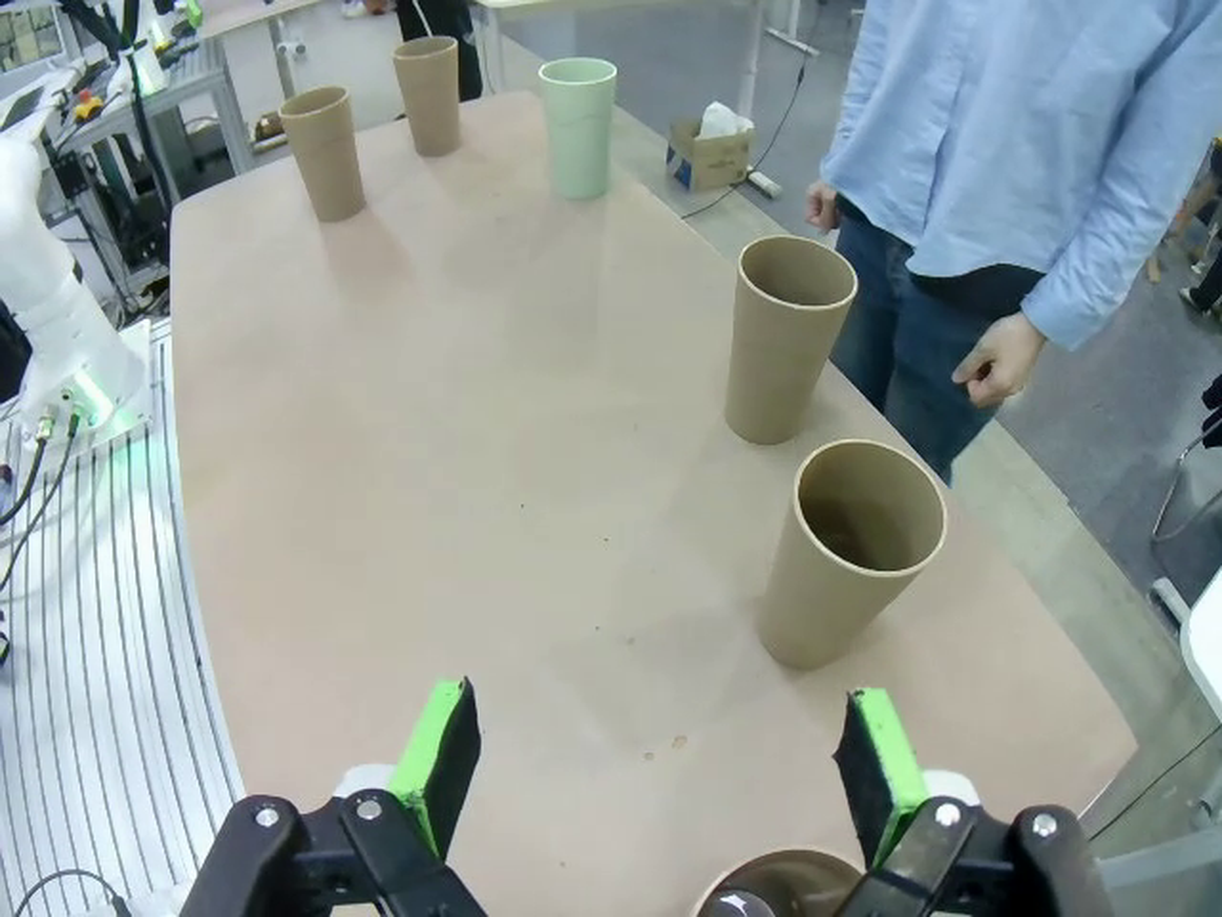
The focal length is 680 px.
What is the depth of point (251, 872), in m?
0.07
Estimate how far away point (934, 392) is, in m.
0.82
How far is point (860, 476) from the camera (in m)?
0.38
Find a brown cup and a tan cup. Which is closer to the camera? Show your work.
Brown cup: at (316, 119), depth ≈ 64.6 cm
Tan cup: at (787, 352), depth ≈ 47.0 cm
Comparison: 47.0 < 64.6
Closer to the camera: tan cup
